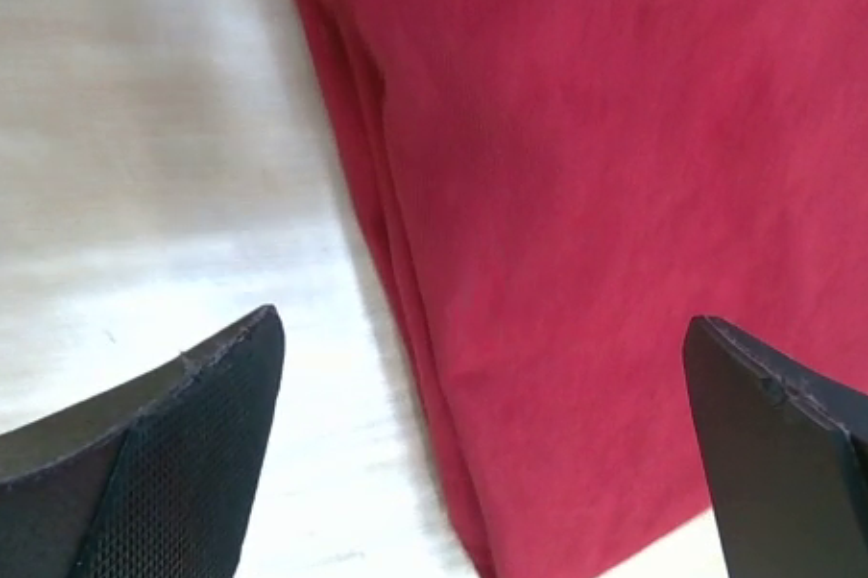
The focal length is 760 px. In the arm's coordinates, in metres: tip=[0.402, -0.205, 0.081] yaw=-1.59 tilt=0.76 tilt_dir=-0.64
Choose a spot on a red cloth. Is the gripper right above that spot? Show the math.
Red cloth: pixel (651, 81)
Spot straight below the gripper: (395, 257)
Error right in the picture ≈ 0.069 m
Error up in the picture ≈ 0.042 m
Picture right, in the arm's axes = (cos(yaw), sin(yaw)) = (cos(-1.59), sin(-1.59)) = (-0.019, -1.000)
Picture up, in the arm's axes = (-sin(yaw), cos(yaw)) = (1.000, -0.019)
Move = error right × picture right + error up × picture up = 0.069 × (-0.019, -1.000) + 0.042 × (1.000, -0.019) = (0.041, -0.070) m
Goal = tip + move = (0.402, -0.205) + (0.041, -0.070) = (0.443, -0.275) m
Distance to move = √(0.041² + (-0.070)²) = 0.081 m
Lined up (within 0.02 m)? 0.081 ≥ 0.02, so no
